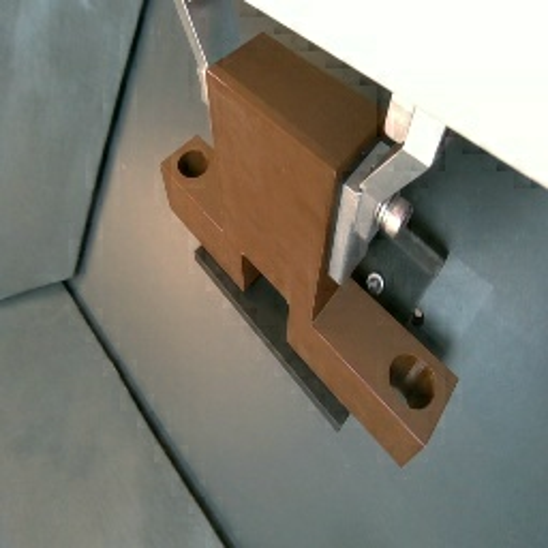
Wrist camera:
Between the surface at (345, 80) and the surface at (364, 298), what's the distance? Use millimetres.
102
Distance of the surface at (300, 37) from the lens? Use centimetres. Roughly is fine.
21
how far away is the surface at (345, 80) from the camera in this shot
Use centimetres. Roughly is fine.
20
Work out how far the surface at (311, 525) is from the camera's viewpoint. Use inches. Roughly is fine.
9
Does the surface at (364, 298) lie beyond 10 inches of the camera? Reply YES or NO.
NO
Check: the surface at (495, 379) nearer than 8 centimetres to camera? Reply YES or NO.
NO
